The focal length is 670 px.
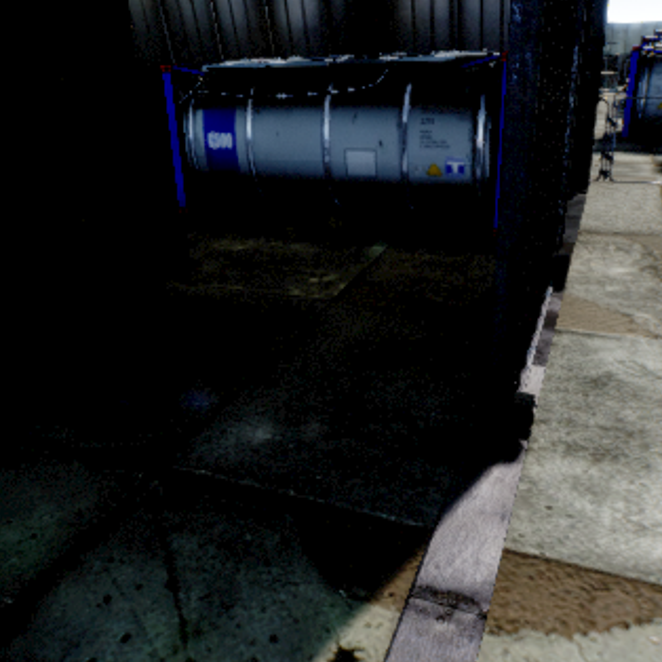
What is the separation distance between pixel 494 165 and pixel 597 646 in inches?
350

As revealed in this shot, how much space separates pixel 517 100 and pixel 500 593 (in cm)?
337

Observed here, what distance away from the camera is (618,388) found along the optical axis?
6910 millimetres

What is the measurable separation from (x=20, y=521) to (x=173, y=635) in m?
1.84

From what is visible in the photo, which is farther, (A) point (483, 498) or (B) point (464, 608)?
(A) point (483, 498)

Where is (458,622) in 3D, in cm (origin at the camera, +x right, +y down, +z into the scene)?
(77, 179, 423)

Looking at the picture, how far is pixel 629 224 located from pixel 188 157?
340 inches

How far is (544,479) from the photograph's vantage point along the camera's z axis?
5598 mm

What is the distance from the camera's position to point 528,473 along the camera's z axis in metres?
5.68

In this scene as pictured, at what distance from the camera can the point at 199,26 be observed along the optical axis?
16119 mm

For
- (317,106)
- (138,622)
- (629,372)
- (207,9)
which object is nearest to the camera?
(138,622)

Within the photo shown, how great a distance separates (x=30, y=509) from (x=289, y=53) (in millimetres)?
13164

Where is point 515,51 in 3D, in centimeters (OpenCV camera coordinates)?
(127, -194, 469)

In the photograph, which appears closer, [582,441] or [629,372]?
[582,441]

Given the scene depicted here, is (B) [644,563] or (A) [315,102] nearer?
(B) [644,563]

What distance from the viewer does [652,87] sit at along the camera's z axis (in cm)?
2257

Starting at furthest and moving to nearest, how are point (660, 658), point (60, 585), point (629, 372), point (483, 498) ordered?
1. point (629, 372)
2. point (483, 498)
3. point (60, 585)
4. point (660, 658)

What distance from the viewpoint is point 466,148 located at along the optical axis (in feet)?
38.0

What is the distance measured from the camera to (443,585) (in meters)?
4.52

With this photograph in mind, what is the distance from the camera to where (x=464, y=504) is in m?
5.25

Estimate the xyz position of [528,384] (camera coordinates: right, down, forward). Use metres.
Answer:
(1.98, 0.54, 6.94)

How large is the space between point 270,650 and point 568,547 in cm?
221

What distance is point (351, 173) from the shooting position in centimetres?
1264
